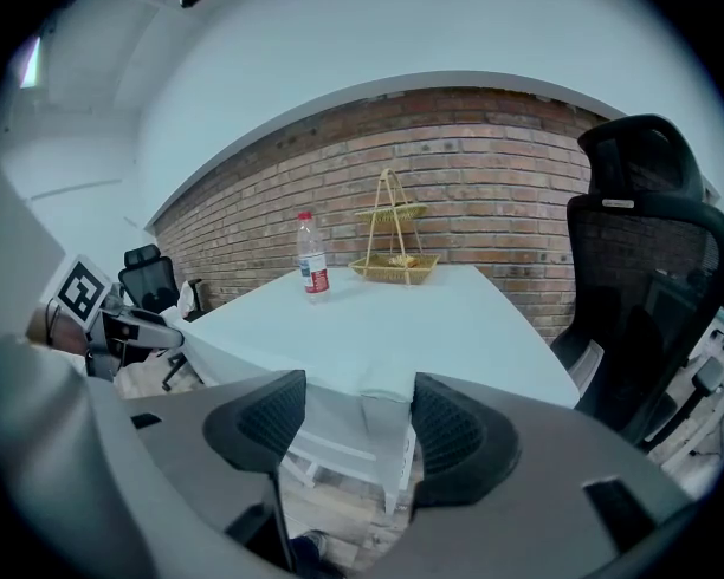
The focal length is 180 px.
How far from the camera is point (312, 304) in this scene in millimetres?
442

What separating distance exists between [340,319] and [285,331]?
119 mm

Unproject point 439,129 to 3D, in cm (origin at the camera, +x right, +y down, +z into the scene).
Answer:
(28.3, -57.6, 48.8)

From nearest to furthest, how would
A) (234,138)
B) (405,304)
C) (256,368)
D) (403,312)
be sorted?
(256,368), (403,312), (405,304), (234,138)

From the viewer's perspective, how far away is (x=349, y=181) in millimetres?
654

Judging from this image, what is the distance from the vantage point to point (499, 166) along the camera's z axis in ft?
1.552

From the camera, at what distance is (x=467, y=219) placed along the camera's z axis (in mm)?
581

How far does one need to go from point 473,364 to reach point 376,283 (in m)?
0.366

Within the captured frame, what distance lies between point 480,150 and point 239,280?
144.0 cm

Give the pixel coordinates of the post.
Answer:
(387,434)

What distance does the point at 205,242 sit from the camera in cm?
105.6

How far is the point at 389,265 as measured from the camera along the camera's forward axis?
0.601m

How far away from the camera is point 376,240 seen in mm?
714

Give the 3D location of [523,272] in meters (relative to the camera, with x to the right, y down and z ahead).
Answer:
(0.641, -0.066, 0.574)

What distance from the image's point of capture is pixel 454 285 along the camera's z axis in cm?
45.9

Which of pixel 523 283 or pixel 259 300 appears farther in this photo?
pixel 523 283

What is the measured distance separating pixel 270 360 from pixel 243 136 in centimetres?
95.8

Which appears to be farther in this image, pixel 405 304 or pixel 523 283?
pixel 523 283
